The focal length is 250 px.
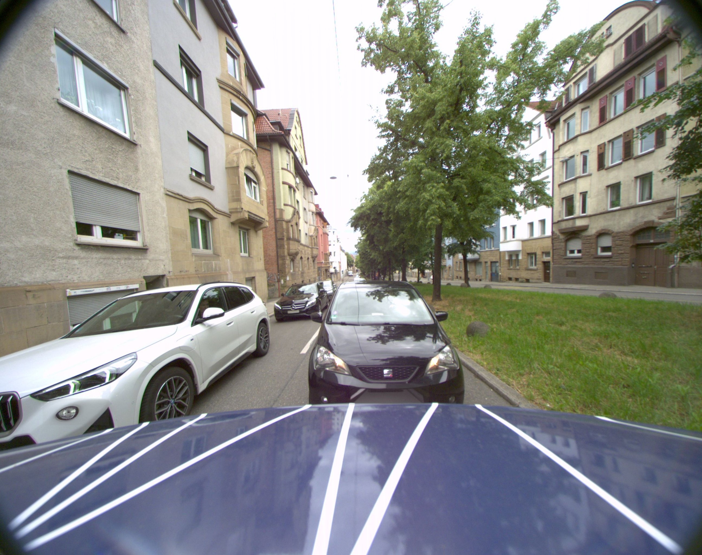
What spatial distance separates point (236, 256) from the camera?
13.5 metres

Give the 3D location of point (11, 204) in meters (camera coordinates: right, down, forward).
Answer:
(-6.62, -1.46, 4.79)

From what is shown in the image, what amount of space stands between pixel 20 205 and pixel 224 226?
7.68 metres

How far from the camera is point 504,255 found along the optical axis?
101 feet

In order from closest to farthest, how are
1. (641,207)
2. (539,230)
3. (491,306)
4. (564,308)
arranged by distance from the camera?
(564,308), (491,306), (641,207), (539,230)

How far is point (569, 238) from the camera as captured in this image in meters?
21.3

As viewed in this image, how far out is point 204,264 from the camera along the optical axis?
1072cm

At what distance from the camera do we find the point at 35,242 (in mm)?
5092

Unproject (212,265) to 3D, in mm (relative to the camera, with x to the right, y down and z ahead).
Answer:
(-6352, -663, 11220)

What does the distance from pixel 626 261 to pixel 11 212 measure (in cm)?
2804

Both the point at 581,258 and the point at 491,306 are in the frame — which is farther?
the point at 581,258

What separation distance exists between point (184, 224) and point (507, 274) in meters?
33.2

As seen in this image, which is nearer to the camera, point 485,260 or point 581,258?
point 581,258

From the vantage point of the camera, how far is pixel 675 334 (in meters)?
4.67

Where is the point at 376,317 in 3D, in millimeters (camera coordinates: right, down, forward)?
(400, 621, 4154)

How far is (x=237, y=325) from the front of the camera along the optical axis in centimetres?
426

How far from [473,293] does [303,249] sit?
67.7ft

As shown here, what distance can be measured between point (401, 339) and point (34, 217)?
306 inches

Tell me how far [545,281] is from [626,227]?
8.69 metres

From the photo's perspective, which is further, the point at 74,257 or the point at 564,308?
the point at 564,308

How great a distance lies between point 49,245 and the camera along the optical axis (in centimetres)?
534

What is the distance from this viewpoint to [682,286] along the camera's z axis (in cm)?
1396

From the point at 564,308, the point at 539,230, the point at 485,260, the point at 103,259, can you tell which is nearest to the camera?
the point at 103,259
